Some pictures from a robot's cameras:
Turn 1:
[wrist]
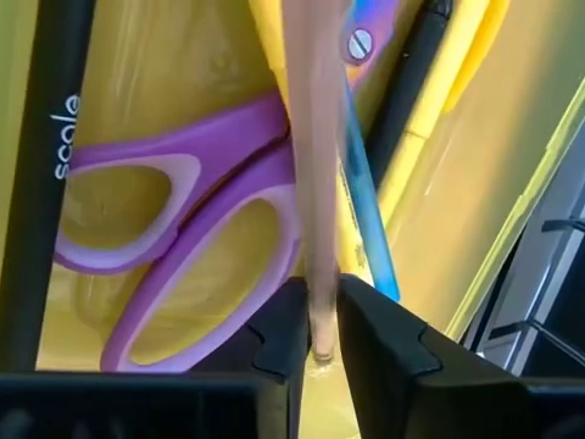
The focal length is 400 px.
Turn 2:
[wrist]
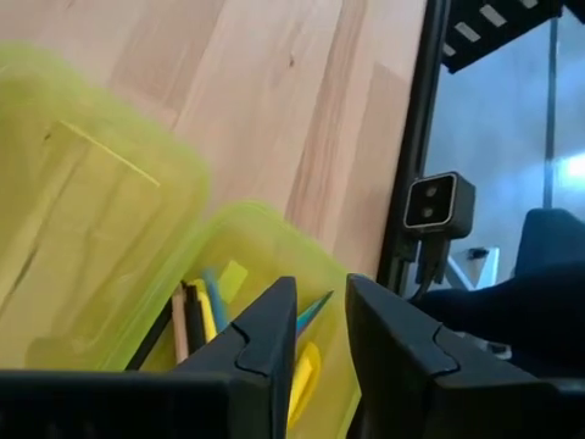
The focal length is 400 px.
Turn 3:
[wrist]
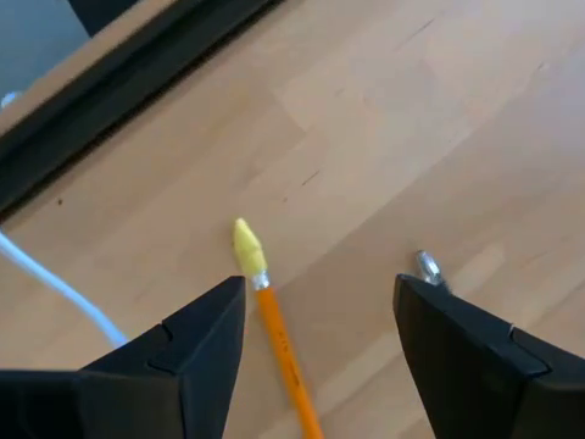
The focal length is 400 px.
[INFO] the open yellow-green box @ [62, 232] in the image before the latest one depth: 216 millimeters
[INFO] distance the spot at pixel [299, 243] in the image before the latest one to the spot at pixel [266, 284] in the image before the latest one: 41 millimeters
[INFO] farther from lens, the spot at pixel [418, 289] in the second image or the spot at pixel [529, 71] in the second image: The spot at pixel [529, 71] in the second image
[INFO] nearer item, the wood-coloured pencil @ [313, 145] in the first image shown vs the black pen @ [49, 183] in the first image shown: The black pen
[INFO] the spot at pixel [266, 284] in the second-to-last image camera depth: 278 millimeters
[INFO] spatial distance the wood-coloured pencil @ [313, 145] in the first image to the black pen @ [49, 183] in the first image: 64 millimeters
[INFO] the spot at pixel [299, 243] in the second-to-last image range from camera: 297 millimeters
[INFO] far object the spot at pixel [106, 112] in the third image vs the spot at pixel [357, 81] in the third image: The spot at pixel [357, 81] in the third image
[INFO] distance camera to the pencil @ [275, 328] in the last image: 180 millimeters
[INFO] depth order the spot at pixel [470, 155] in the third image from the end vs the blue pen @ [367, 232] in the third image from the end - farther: The spot at pixel [470, 155] in the third image from the end
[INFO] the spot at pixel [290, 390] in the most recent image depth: 183 millimeters
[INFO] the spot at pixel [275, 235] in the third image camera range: 179 millimeters
